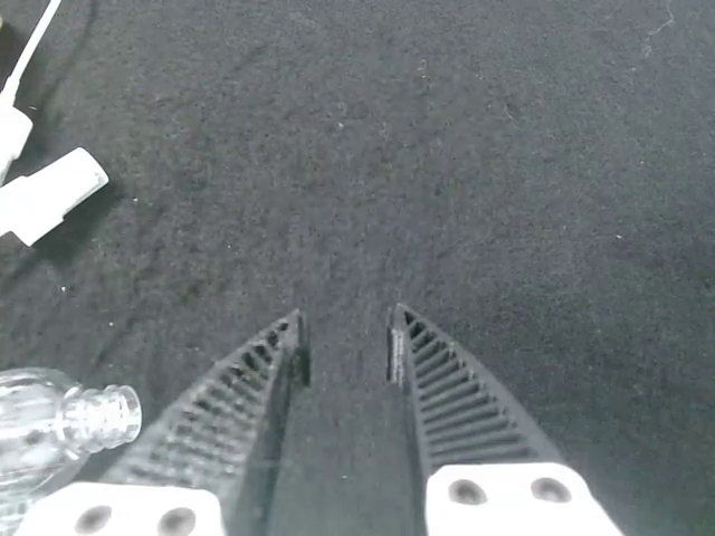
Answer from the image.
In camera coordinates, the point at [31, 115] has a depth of 23 cm.
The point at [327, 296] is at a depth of 20 cm.
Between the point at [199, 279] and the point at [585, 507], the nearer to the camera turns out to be the point at [585, 507].
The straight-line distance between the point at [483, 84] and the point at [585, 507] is 19 cm.
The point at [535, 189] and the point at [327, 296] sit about 10 cm from each other.
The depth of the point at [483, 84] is 23 cm.
